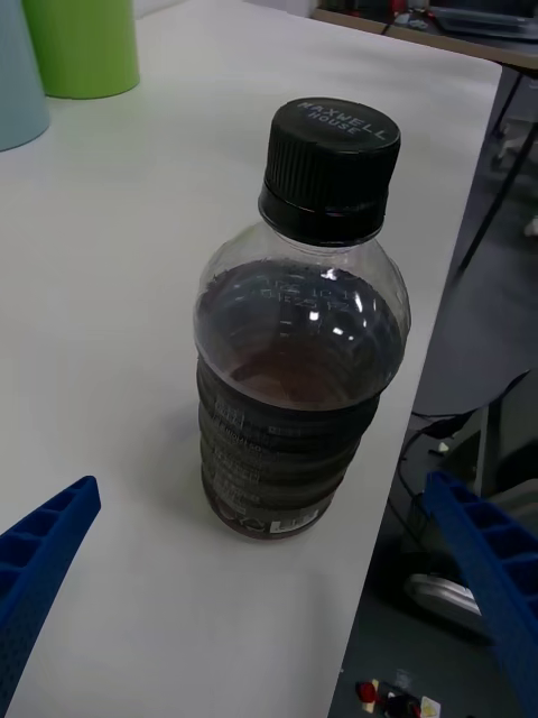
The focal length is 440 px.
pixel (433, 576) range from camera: 68.6 cm
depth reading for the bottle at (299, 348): 11.9 cm
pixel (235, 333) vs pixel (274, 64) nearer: pixel (235, 333)
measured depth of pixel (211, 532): 21.3 cm
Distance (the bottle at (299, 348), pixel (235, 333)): 1.8 cm
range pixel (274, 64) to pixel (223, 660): 74.0 cm
